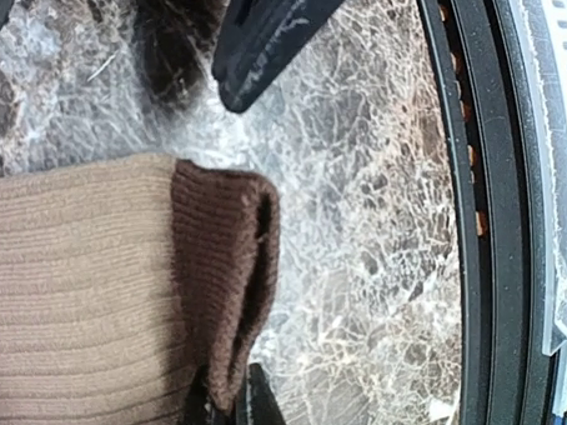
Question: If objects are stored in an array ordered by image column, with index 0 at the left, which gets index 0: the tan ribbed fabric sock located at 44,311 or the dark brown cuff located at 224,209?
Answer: the tan ribbed fabric sock

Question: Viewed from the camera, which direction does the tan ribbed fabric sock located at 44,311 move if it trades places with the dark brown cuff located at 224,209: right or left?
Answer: right

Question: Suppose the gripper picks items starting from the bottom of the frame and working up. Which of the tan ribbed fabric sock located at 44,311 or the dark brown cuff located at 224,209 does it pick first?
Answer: the tan ribbed fabric sock

